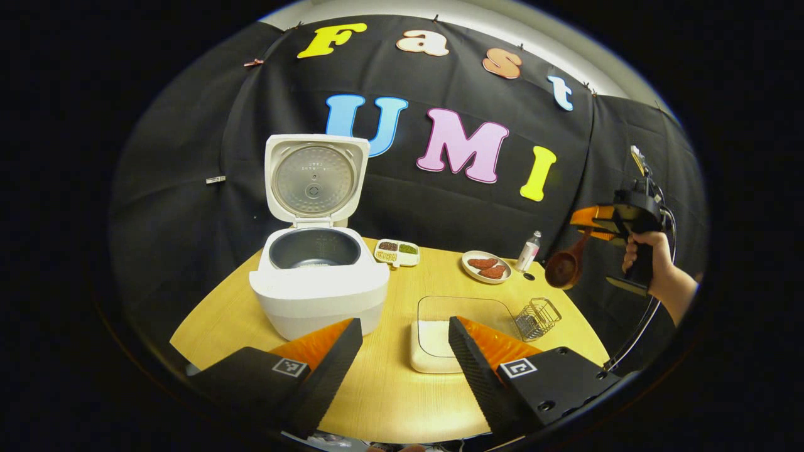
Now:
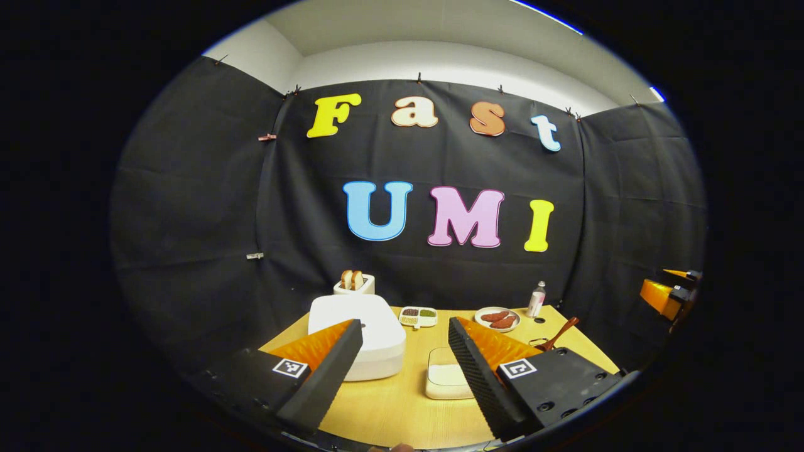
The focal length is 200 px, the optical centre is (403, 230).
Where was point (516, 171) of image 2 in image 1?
[524, 115]
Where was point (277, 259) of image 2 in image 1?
[240, 182]
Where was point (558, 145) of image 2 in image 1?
[570, 106]
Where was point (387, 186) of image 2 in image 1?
[378, 100]
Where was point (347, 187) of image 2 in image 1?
[331, 100]
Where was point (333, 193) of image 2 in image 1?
[315, 107]
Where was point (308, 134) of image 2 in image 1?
[298, 55]
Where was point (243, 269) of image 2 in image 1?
[201, 196]
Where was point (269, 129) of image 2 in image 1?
[258, 56]
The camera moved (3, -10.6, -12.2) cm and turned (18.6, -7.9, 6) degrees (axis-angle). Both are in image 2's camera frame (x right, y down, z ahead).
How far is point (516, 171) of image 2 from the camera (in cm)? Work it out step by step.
Match in image 1: (524, 115)
Lens distortion: too large to triangulate
Estimated depth ~ 85.7 cm
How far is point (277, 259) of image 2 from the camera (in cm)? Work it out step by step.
Match in image 1: (240, 182)
Lens distortion: too large to triangulate
Estimated depth ~ 94.4 cm
